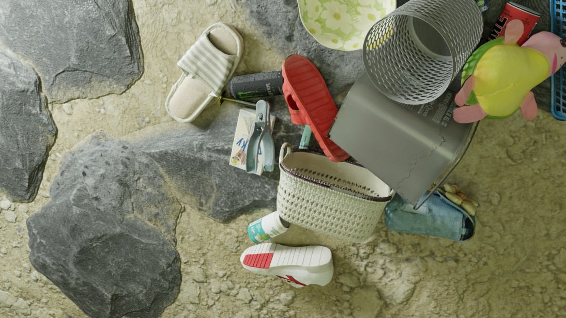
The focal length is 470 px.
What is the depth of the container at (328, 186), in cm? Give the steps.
Edge pixels: (278, 160), (393, 195)
Real size parallel to the image plane ≈ 25.3 cm
Apparent size = √((393 − 278)² + (195 − 160)²) = 120 px
Depth = focal length × real size / apparent size = 470 × 25.3 / 120 = 99.1 cm
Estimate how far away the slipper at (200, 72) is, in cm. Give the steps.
Edge pixels: (238, 32), (168, 114)
Real size parallel to the image plane ≈ 24.1 cm
Apparent size = √((238 − 168)² + (114 − 32)²) = 108 px
Depth = focal length × real size / apparent size = 470 × 24.1 / 108 = 104.9 cm
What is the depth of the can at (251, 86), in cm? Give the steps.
Edge pixels: (227, 88), (283, 82)
Real size parallel to the image plane ≈ 12.2 cm
Apparent size = √((283 − 227)² + (88 − 82)²) = 56 px
Depth = focal length × real size / apparent size = 470 × 12.2 / 56 = 102.4 cm
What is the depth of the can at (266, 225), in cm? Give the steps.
Edge pixels: (250, 239), (287, 221)
Real size parallel to the image plane ≈ 10.1 cm
Apparent size = √((287 − 250)² + (239 − 221)²) = 41 px
Depth = focal length × real size / apparent size = 470 × 10.1 / 41 = 115.8 cm
